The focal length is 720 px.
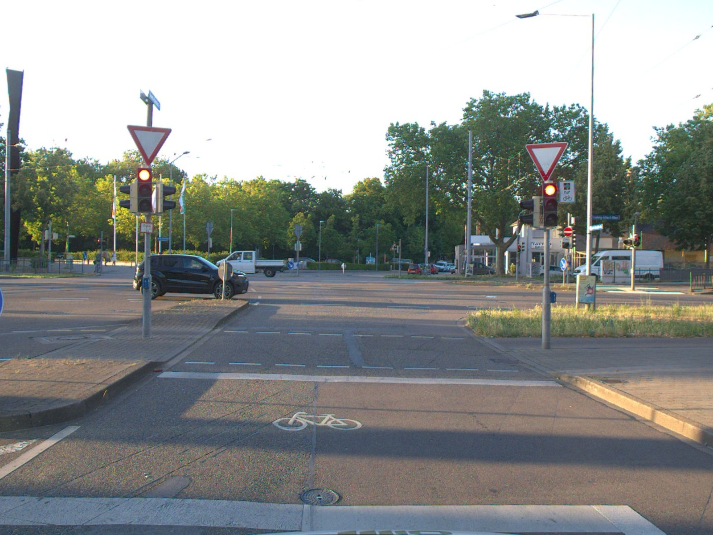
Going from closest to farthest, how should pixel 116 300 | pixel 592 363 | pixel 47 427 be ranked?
1. pixel 47 427
2. pixel 592 363
3. pixel 116 300

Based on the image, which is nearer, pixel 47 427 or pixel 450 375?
pixel 47 427

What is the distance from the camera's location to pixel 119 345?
13.0m

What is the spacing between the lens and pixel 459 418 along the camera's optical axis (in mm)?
7495

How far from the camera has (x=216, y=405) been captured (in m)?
7.90

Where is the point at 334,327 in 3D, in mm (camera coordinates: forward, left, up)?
(17060, 527, -1363)

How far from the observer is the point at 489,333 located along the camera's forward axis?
16644 millimetres

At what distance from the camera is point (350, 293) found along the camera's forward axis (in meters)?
31.1

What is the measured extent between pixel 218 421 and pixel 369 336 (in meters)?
8.68

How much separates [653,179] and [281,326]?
60221 mm

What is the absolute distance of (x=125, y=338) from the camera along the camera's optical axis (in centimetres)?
1419

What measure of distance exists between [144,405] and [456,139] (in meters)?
62.9

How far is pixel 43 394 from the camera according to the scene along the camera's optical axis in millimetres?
7581

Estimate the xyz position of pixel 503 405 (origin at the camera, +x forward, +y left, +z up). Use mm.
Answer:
(8328, -1699, -1520)

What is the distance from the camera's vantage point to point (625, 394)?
861 cm

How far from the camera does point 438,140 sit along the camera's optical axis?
66.8m

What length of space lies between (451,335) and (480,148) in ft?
163

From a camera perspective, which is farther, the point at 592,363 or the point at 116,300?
the point at 116,300

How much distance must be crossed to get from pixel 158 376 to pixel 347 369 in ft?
9.18

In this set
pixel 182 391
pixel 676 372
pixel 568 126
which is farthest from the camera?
pixel 568 126

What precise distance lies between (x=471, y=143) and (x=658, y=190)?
23.3 meters

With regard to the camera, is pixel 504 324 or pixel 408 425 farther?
pixel 504 324

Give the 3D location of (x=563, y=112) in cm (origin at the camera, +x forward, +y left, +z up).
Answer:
(6861, -1979, 1413)
